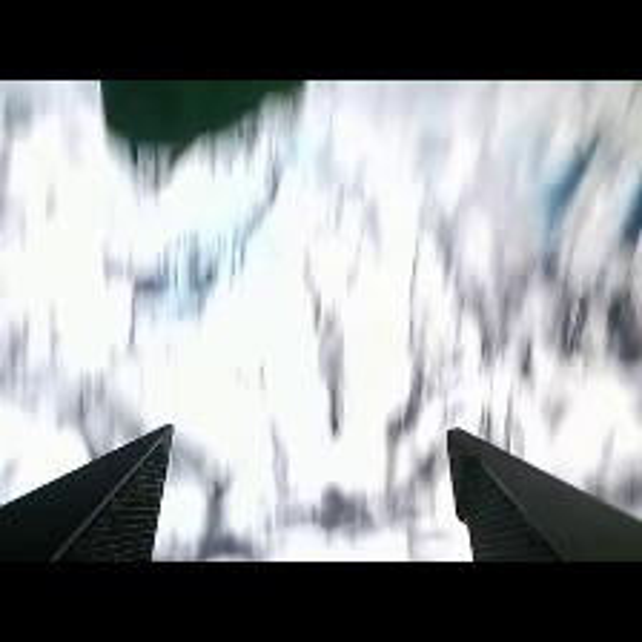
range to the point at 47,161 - 0.356 meters
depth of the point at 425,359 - 0.372 meters
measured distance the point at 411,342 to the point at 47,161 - 0.213 meters
